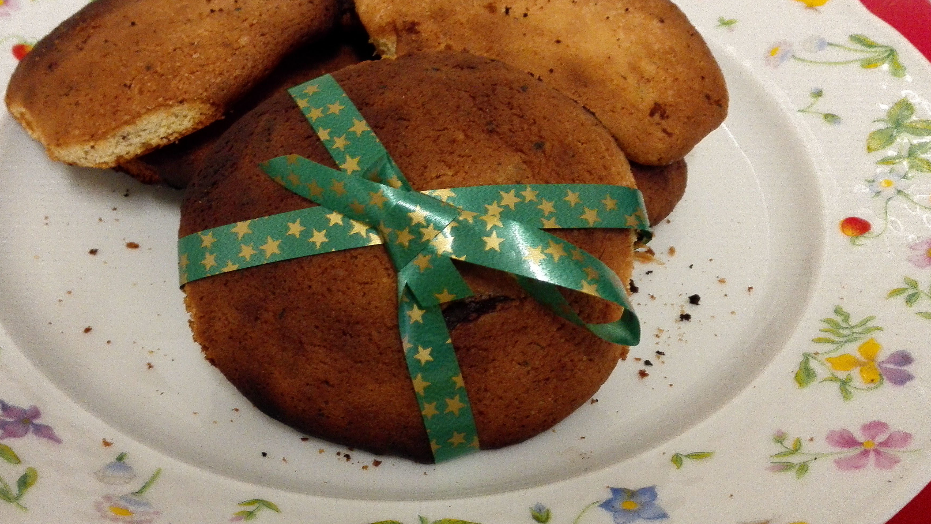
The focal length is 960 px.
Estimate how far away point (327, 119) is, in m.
0.196
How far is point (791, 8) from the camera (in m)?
0.275
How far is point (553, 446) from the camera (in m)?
0.208
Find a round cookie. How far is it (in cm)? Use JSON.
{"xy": [350, 294], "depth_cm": 18.5}
